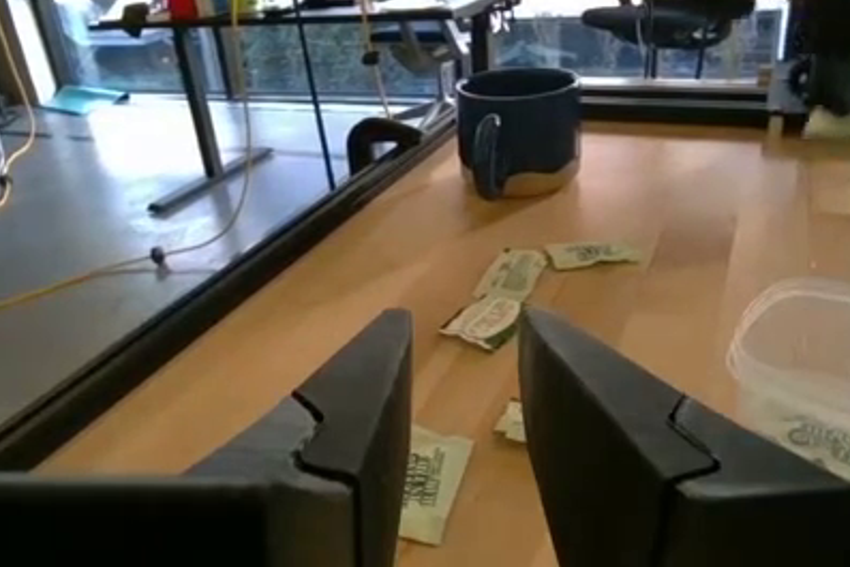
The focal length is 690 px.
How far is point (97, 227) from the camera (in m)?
2.96
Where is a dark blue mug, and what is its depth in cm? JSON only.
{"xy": [514, 101], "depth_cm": 54.5}
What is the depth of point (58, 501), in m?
0.04
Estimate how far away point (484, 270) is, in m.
0.47
